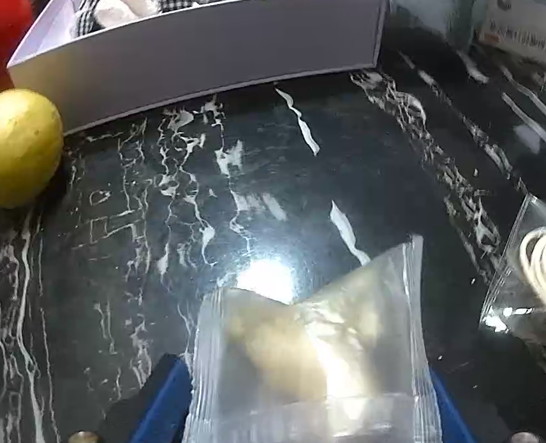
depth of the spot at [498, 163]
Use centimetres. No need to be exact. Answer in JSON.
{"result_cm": 18}
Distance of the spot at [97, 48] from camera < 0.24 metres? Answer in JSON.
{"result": true}
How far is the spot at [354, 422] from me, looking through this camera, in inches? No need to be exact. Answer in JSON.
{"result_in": 4}
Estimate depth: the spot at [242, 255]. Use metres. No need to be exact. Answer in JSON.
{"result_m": 0.15}
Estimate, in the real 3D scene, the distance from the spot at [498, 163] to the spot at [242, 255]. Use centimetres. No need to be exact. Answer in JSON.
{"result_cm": 14}
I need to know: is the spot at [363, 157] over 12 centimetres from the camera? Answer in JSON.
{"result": true}
